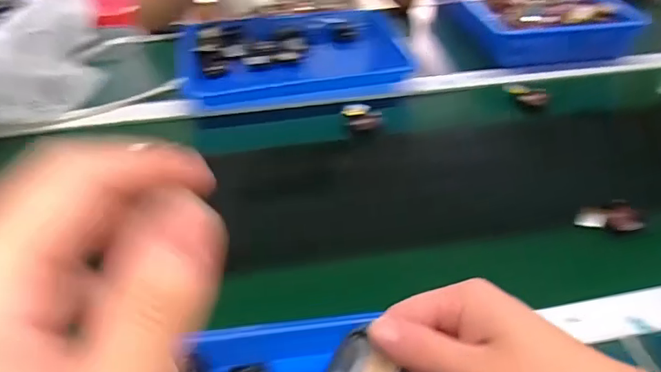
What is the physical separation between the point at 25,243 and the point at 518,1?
87.8 centimetres

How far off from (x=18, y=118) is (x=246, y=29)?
0.359 metres

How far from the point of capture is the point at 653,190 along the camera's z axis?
1.222 meters

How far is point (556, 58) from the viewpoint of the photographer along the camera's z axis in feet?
2.673

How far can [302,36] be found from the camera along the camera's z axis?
33.59 inches

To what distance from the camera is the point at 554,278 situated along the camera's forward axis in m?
0.923

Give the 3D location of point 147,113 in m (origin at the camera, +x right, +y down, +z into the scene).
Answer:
(-0.239, -0.094, 0.691)

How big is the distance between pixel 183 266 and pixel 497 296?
0.592 ft

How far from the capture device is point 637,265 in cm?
125.2

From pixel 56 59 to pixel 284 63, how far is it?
0.316 m

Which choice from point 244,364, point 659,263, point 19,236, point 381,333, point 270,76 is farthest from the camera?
point 659,263

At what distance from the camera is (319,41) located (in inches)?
33.50

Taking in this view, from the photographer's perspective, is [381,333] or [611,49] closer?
[381,333]

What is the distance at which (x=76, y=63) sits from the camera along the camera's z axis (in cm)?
78.2

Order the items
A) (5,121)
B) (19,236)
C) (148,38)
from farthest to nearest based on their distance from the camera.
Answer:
(148,38)
(5,121)
(19,236)

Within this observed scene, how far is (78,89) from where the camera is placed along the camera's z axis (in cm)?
78.5

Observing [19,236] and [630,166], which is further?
[630,166]

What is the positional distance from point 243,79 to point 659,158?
1.012 m

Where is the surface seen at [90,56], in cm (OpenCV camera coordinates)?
(-35.7, -19.2, 79.9)

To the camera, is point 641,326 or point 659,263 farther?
point 659,263

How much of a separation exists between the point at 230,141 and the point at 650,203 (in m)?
1.064

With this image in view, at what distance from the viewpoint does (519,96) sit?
720 mm

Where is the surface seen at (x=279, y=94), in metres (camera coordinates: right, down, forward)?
(-0.073, -0.130, 0.747)
